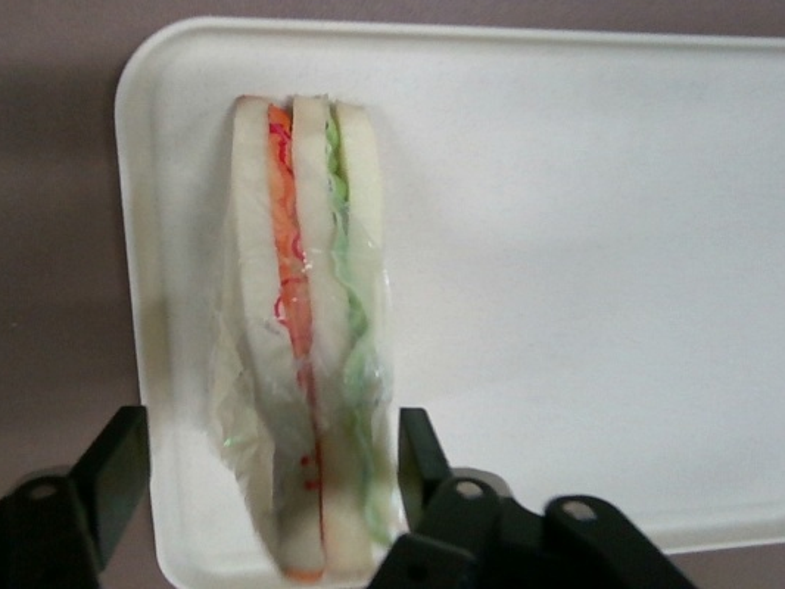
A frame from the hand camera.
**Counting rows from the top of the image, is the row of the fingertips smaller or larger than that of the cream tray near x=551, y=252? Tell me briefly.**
The row number is larger for the fingertips.

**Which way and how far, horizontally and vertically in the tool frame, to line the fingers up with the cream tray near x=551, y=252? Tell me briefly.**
Shift 0.115 m right and 0.033 m up.

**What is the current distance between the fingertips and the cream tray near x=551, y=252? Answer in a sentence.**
From the end effector fingertips to the cream tray near x=551, y=252 it is 0.152 m.

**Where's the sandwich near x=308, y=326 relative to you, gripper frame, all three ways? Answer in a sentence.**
To land the fingertips on the sandwich near x=308, y=326, translate the gripper 0.009 m right, 0.030 m up and 0.000 m forward.

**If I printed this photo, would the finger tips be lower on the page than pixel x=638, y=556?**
No.

